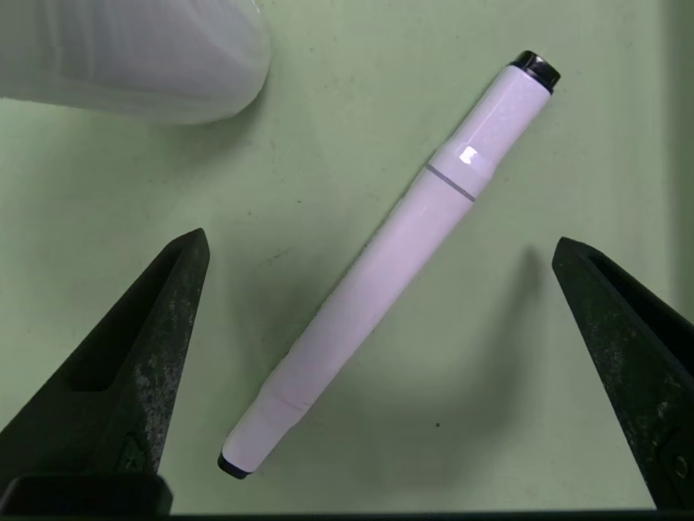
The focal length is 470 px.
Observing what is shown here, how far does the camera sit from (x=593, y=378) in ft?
0.50

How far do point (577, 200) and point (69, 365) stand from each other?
13.3 cm

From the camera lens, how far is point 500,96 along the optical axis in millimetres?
116

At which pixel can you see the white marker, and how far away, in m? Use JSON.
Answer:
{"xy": [385, 265], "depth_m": 0.128}

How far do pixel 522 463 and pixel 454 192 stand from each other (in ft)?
0.34

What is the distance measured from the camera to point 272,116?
134 mm

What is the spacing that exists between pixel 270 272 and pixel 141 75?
0.267 ft

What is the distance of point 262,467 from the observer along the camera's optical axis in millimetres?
170

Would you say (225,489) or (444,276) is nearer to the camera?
(444,276)

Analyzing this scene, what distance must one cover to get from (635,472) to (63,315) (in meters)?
0.21

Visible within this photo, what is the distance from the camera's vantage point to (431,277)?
145 millimetres

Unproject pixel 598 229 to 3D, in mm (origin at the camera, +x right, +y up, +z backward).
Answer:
(75, 9, -138)

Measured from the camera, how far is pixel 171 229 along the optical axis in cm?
14.5

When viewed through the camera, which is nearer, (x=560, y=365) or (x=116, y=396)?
(x=116, y=396)

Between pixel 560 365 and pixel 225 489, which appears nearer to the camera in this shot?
pixel 560 365

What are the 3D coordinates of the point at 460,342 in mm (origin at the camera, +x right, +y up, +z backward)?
(37, -27, -151)

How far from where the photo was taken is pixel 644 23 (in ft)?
0.40

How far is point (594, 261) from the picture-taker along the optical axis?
108mm
